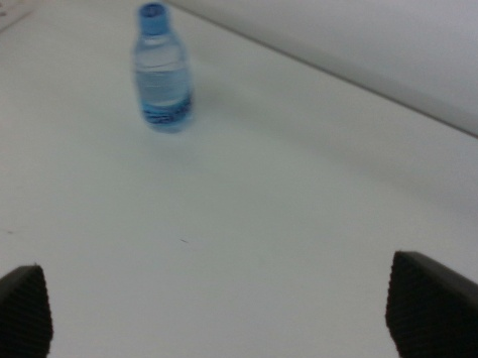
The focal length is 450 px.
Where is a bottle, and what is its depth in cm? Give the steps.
Pixel: (162, 75)
Edges: (135, 71), (187, 64)
Apparent span = sqrt((187 - 135)**2 + (71 - 64)**2) = 52 px
Real span ~ 5.9 cm
Depth = focal length * real span / apparent span = 450 * 5.9 / 52 = 51.1 cm
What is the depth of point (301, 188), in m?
0.53
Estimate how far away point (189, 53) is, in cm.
63.1
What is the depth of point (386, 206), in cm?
51.5
